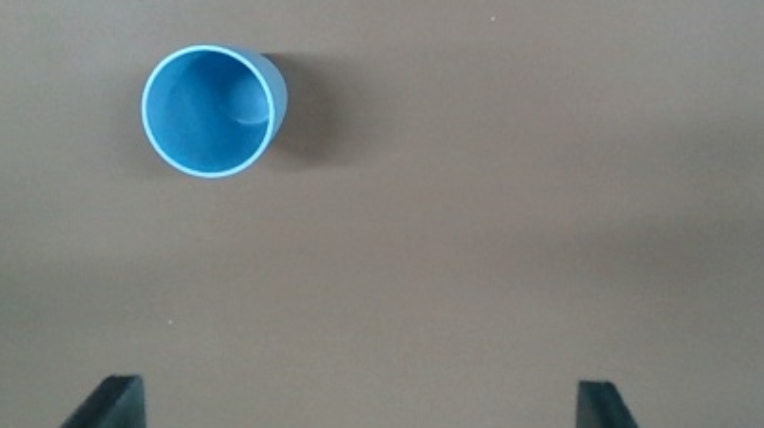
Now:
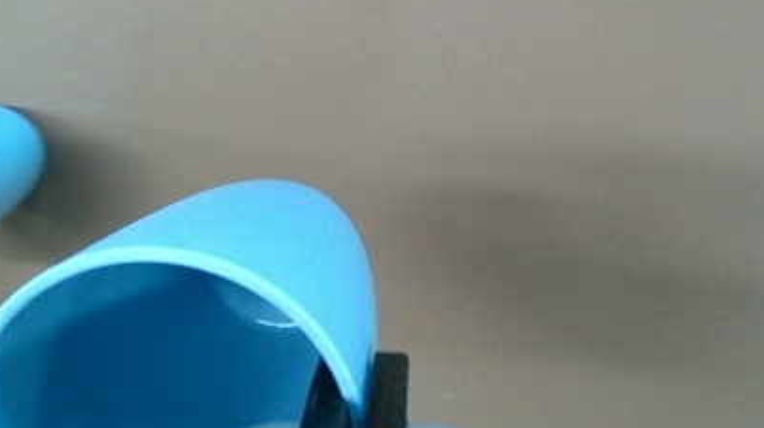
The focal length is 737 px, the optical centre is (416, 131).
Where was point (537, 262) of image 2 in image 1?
[213, 205]
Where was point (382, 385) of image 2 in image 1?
on the gripper
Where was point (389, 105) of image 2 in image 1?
[79, 114]
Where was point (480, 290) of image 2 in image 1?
[180, 234]
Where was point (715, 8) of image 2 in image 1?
out of view
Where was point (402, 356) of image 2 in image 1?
on the gripper
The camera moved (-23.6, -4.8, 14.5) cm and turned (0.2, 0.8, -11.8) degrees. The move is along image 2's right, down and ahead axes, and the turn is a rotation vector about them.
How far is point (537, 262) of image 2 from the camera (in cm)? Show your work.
Same point in image 1: (213, 205)
Lens distortion: small
With the camera's turn undone = (213, 205) rotated by (-0.2, -0.8, 11.8) degrees = (191, 164)
Parallax in x = 191 - 537 = -346 px
Pixels from centre = 191 - 416 = -225 px
Depth = (focal length · move right - pixels from centre · move ahead) / parallax = (737 · (-23.6) - (-225) · 14.5) / (-346) = (-17393.2 - (-3262.5)) / (-346) = -14130.7 / (-346) = 40.8 cm
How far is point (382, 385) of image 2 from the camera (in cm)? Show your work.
Same point in image 1: it moves with the camera, so can't triangulate
Depth by eye ≈ 14.2 cm
